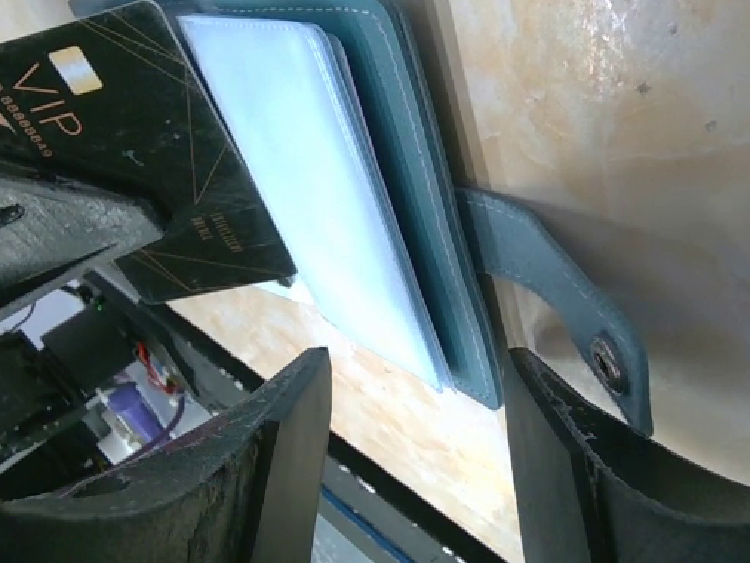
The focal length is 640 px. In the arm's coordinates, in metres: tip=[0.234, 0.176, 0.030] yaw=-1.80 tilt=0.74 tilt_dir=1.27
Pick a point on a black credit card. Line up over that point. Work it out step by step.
Black credit card: at (125, 134)
Where the gripper would land: (440, 339)
Error right in the image ~ -0.093 m
Error up in the image ~ 0.025 m
Image right, in the arm's axes = (cos(yaw), sin(yaw)) = (cos(-1.80), sin(-1.80)) = (-0.227, -0.974)
Image up, in the arm's axes = (-sin(yaw), cos(yaw)) = (0.974, -0.227)
Move = error right * image right + error up * image up = -0.093 * (-0.227, -0.974) + 0.025 * (0.974, -0.227) = (0.045, 0.085) m
New position = tip + move = (0.234, 0.176) + (0.045, 0.085) = (0.279, 0.261) m
Distance to move = sqrt(0.045**2 + 0.085**2) = 0.096 m
Lined up before the move (within 0.02 m)? 0.096 >= 0.02, so no
